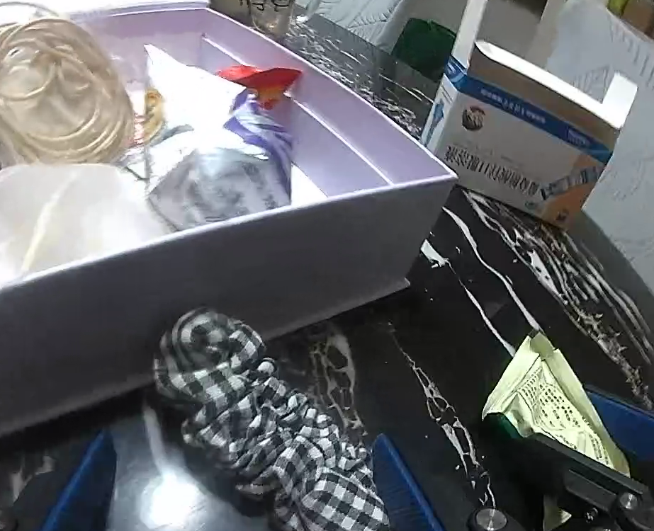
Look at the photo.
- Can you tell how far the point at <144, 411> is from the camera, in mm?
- Estimated at 119 mm.
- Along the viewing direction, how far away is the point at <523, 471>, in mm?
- Maybe 132 mm.
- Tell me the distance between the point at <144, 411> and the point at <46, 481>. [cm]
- About 4.8 cm apart.
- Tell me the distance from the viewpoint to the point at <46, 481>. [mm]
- About 70 mm.
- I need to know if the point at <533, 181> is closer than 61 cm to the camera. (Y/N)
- Y.
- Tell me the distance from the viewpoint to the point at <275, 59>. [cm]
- Approximately 21.8 cm.
